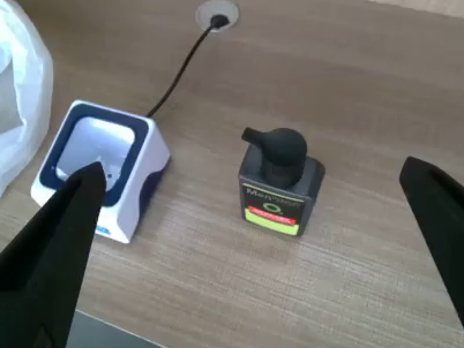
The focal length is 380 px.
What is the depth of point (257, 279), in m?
0.358
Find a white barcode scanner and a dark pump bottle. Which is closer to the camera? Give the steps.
White barcode scanner: at (105, 135), depth ≈ 36.1 cm
Dark pump bottle: at (281, 174), depth ≈ 26.9 cm
Compare the depths: 26.9 < 36.1
Answer: dark pump bottle
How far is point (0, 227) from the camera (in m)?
0.399
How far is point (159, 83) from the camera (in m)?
0.462
